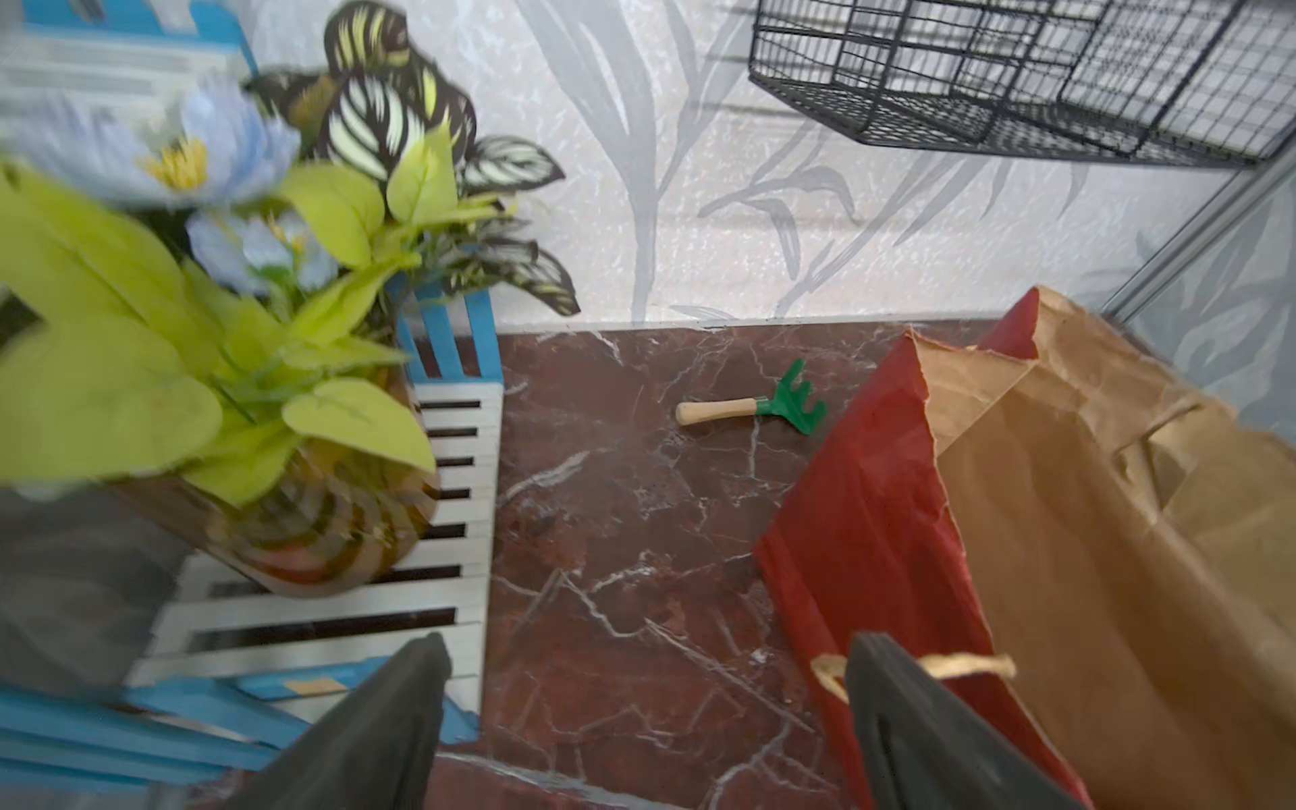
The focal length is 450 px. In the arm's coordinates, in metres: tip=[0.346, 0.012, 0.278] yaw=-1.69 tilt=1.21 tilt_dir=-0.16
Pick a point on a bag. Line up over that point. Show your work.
Bag: at (1158, 662)
Going straight down, the gripper lands at: (600, 785)
Error right in the picture ≈ 0.280 m
Error up in the picture ≈ 0.037 m
Picture right, in the arm's axes = (cos(yaw), sin(yaw)) = (cos(-1.69), sin(-1.69)) = (-0.119, -0.993)
Picture up, in the arm's axes = (-sin(yaw), cos(yaw)) = (0.993, -0.119)
Move = error right · picture right + error up · picture up = 0.280 · (-0.119, -0.993) + 0.037 · (0.993, -0.119) = (0.003, -0.282) m
Goal = tip + move = (0.346, 0.012) + (0.003, -0.282) = (0.349, -0.270) m
Distance to move = √(0.003² + (-0.282)²) = 0.282 m
Already lined up (within 0.02 m)? 0.282 ≥ 0.02, so no
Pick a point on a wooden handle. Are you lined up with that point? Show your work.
Wooden handle: at (690, 412)
Going straight down, the gripper lands at: (600, 785)
Error right in the picture ≈ 0.074 m
Error up in the picture ≈ 0.280 m
Picture right, in the arm's axes = (cos(yaw), sin(yaw)) = (cos(-1.69), sin(-1.69)) = (-0.119, -0.993)
Picture up, in the arm's axes = (-sin(yaw), cos(yaw)) = (0.993, -0.119)
Move = error right · picture right + error up · picture up = 0.074 · (-0.119, -0.993) + 0.280 · (0.993, -0.119) = (0.269, -0.107) m
Goal = tip + move = (0.346, 0.012) + (0.269, -0.107) = (0.615, -0.095) m
Distance to move = √(0.269² + (-0.107)²) = 0.289 m
Lined up (within 0.02 m)? 0.289 ≥ 0.02, so no
